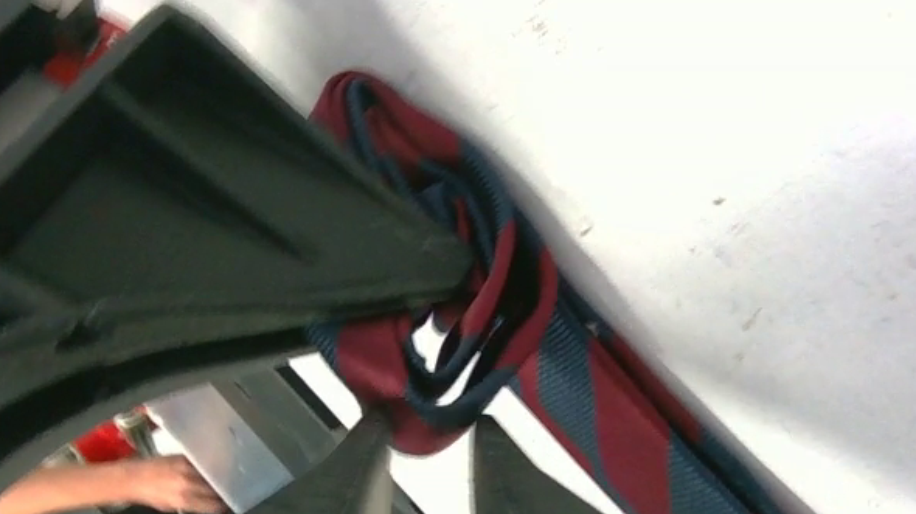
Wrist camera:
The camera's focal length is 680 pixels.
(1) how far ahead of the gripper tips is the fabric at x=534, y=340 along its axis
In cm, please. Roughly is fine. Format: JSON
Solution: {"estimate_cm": 2}
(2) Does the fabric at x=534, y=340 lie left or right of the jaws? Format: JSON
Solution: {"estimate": "right"}
